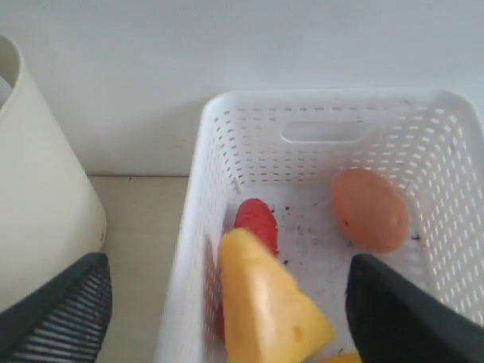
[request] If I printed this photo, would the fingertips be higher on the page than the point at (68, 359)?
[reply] yes
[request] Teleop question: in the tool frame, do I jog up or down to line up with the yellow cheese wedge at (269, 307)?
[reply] down
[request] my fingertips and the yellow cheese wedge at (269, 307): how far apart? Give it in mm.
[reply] 71 mm
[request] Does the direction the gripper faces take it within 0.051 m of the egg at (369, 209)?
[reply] no
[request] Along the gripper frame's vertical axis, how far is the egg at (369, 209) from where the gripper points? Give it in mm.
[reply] 31 mm down
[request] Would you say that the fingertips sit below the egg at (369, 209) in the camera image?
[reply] yes
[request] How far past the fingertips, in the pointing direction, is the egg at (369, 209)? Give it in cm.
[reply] 11 cm
